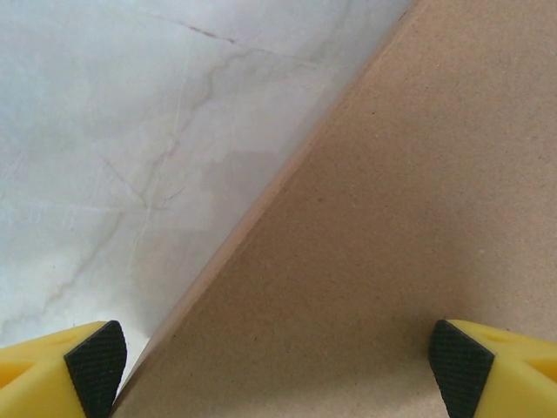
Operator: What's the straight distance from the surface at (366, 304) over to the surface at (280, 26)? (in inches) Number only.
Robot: 4.1
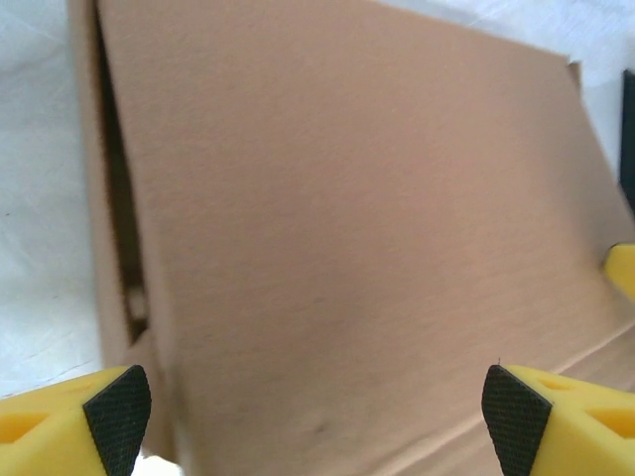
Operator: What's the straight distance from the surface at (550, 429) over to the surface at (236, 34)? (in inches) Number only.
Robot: 6.3
